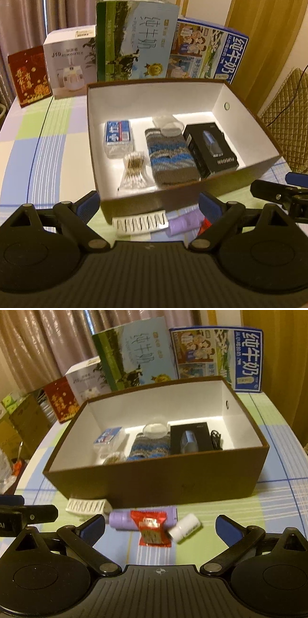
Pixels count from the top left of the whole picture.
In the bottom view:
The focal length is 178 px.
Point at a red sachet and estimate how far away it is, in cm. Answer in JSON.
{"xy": [151, 529], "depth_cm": 23.1}
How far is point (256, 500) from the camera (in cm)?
27.3
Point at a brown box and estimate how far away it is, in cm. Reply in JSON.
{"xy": [161, 485], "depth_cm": 25.4}
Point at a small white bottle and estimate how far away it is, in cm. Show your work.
Position in the image: (185, 528)
Edges: (171, 537), (197, 517)
Span in the image = sqrt((197 - 171)**2 + (537 - 517)**2) = 33 px
Actual span ~ 4.8 cm
Distance from the camera = focal length * actual span / span in the image = 178 * 4.8 / 33 = 25.9 cm
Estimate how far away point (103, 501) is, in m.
0.280
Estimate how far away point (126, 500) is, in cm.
29.0
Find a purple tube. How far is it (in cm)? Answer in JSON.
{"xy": [122, 520], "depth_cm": 27.2}
